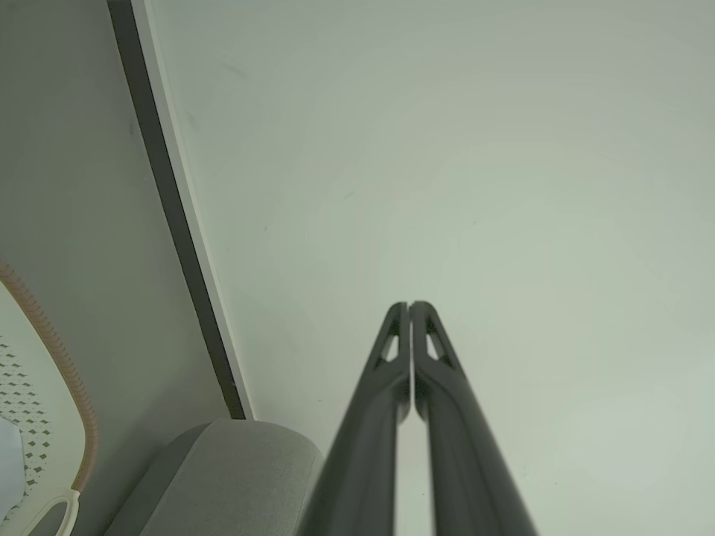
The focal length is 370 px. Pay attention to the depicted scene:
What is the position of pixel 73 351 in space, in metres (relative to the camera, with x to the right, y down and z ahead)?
(-0.419, 0.125, 0.573)

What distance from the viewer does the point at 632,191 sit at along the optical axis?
2.018 feet

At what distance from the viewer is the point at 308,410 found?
0.970 m

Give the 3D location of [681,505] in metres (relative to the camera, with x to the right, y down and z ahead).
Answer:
(0.994, 0.733, 0.934)

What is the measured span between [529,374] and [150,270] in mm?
846

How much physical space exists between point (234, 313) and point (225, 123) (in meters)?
0.406

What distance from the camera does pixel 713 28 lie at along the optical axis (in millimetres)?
492

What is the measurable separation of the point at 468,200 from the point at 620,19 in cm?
35.9

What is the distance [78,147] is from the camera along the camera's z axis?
1.911ft

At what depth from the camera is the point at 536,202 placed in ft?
2.144

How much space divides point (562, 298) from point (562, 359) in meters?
0.169

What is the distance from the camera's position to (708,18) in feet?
1.602

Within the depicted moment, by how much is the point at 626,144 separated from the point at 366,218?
0.486 meters

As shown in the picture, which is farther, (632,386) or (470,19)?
(632,386)

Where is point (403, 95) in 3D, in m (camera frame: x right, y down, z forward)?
(0.078, -0.288, 0.613)

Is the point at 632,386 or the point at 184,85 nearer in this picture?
the point at 184,85

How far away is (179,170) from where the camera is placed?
719mm

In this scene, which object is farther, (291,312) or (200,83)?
(291,312)

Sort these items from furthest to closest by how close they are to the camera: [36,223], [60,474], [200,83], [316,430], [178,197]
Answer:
1. [316,430]
2. [178,197]
3. [200,83]
4. [36,223]
5. [60,474]

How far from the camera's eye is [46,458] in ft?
1.382

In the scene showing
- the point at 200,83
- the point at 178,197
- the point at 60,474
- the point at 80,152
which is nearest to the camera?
the point at 60,474

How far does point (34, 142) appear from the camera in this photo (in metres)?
0.517

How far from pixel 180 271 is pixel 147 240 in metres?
0.116
